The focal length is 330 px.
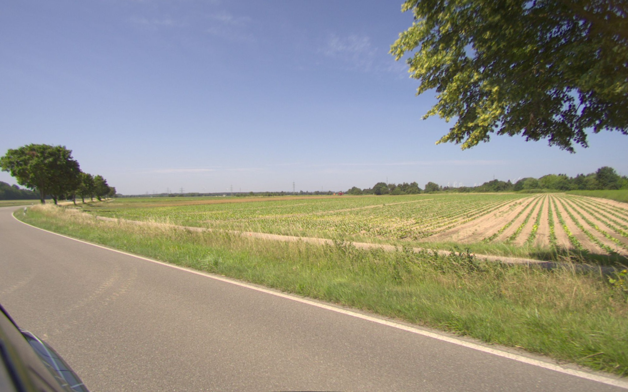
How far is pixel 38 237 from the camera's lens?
14354 mm

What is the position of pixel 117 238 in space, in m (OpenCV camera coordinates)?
(-7.06, 1.59, 12.05)

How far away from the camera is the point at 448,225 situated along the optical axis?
24.8m

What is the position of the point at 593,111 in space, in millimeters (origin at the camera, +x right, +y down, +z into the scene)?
(5826, -1660, 6681)

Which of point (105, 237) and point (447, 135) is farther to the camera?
point (105, 237)

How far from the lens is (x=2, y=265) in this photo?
7.83 metres

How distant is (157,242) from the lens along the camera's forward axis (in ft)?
34.8

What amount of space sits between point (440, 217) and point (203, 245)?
28.8 metres

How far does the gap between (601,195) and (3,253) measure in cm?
8302

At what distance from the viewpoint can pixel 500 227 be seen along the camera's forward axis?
73.6 feet

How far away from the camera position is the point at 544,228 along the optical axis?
21320 millimetres

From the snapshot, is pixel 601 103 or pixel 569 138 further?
pixel 569 138

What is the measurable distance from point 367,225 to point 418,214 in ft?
48.7

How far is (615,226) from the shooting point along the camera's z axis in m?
20.3

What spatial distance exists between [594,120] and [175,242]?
10657 millimetres

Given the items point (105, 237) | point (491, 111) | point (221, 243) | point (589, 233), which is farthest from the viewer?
point (589, 233)

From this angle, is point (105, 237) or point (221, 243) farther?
point (105, 237)

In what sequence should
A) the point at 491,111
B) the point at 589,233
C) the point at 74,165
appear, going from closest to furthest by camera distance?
the point at 491,111
the point at 589,233
the point at 74,165

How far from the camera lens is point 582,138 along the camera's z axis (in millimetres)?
6980

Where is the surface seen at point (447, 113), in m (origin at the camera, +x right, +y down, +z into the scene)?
(2.63, -1.49, 6.19)

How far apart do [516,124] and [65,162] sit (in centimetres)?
6436

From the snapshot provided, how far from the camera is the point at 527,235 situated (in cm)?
1812

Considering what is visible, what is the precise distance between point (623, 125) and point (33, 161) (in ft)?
211
